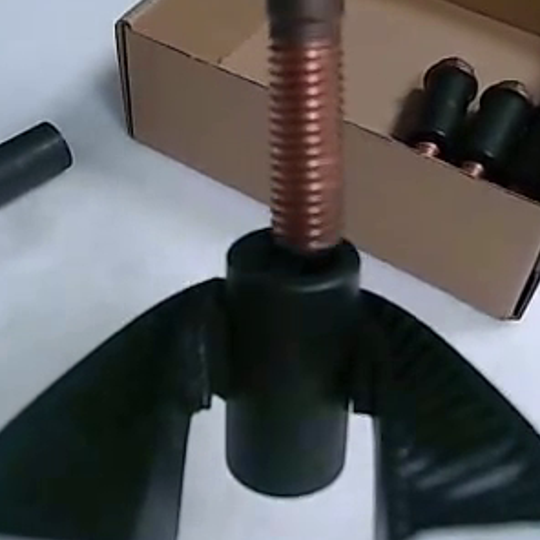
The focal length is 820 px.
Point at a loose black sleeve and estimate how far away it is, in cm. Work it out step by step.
Position in the image: (10, 168)
Edge pixels: (0, 142), (26, 193)
Size in pixels = sqrt((26 - 0)**2 + (193 - 142)**2) = 57 px
Real size ~ 1.8 cm
Distance from the camera = focal length * real size / size in pixels = 820 * 1.8 / 57 = 25.9 cm
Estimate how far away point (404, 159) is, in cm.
24.3
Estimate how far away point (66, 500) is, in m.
0.09
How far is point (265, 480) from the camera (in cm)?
13.1
